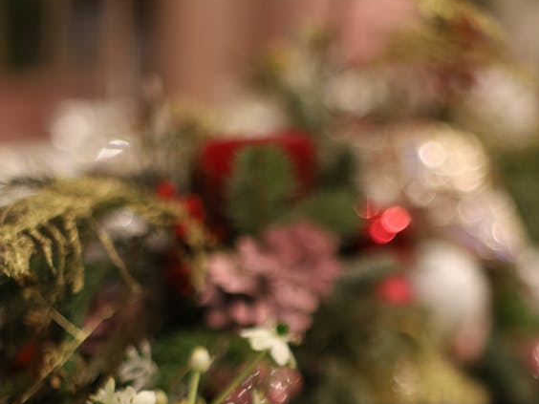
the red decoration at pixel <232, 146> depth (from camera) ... 36 in.
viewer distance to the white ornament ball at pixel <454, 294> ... 38 in.
